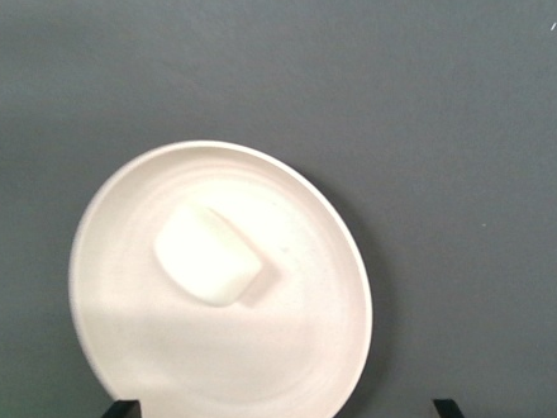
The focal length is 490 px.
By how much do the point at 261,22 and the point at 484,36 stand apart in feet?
0.419

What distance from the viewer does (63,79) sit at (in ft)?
1.118

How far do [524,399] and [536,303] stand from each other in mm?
59

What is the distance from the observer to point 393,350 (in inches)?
11.60

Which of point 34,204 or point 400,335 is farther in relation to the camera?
point 34,204

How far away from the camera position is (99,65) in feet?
1.090

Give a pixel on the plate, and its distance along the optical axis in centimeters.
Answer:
(217, 375), 32.1 centimeters

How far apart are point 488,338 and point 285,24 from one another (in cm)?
22.1

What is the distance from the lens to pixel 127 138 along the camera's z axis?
33.2 centimetres

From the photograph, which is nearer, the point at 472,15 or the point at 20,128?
the point at 472,15

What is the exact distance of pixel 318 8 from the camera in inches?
11.41

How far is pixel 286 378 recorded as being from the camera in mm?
304

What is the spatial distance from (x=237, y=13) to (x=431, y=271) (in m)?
0.193

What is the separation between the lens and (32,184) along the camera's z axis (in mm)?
356

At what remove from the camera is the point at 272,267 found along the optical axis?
0.303 meters

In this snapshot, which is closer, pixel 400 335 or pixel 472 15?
pixel 472 15

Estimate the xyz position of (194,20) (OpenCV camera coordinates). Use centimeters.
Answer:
(-5.1, -11.5, 31.2)

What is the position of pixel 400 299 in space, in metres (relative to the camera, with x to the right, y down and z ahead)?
(0.074, 0.055, 0.291)
